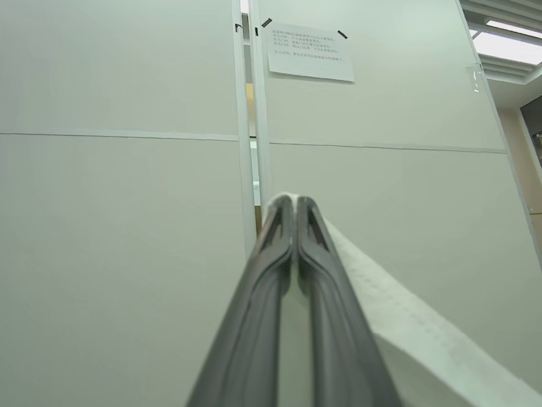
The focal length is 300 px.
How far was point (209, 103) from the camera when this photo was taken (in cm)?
82.5

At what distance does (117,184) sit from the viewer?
70.7 centimetres

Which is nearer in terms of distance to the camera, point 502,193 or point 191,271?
point 191,271

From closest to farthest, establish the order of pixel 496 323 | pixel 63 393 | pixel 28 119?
pixel 63 393 → pixel 28 119 → pixel 496 323

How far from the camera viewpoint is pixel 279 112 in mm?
897

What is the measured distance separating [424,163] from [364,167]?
24.8 cm

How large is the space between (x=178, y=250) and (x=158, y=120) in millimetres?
340

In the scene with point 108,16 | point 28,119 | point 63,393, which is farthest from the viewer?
point 108,16

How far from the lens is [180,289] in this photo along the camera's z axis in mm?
689

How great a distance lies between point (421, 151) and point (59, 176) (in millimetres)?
1073

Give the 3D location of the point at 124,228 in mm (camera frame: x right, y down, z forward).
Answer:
(-331, 56, 690)

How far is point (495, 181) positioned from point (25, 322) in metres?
1.46

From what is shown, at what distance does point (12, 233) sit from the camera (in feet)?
2.06

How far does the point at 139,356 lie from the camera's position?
0.64m

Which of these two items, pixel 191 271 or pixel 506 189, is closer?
pixel 191 271

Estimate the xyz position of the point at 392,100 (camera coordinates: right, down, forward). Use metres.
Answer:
(0.440, -0.372, 1.037)

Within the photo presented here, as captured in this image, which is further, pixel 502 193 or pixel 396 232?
pixel 502 193

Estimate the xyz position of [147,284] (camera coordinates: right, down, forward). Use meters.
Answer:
(-0.272, 0.178, 0.674)

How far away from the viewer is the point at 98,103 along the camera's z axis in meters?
0.74

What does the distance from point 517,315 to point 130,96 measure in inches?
53.79

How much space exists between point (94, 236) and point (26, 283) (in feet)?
0.49

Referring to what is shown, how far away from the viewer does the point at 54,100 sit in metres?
0.71

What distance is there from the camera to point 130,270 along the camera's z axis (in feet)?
2.20
